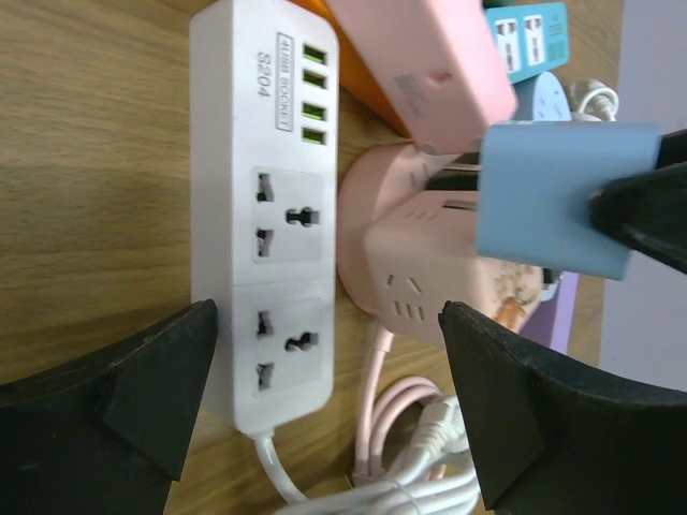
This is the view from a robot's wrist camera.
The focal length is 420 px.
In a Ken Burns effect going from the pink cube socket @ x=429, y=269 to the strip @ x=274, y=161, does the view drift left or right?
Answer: Left.
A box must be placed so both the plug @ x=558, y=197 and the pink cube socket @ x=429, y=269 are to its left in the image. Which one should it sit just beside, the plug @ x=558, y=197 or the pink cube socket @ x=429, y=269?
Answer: The plug.
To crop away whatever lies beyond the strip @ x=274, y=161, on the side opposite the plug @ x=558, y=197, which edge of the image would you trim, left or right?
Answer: Left.
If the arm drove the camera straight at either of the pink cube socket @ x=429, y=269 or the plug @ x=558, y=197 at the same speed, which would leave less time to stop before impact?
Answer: The plug.
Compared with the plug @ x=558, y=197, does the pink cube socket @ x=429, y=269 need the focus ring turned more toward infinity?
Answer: Yes.
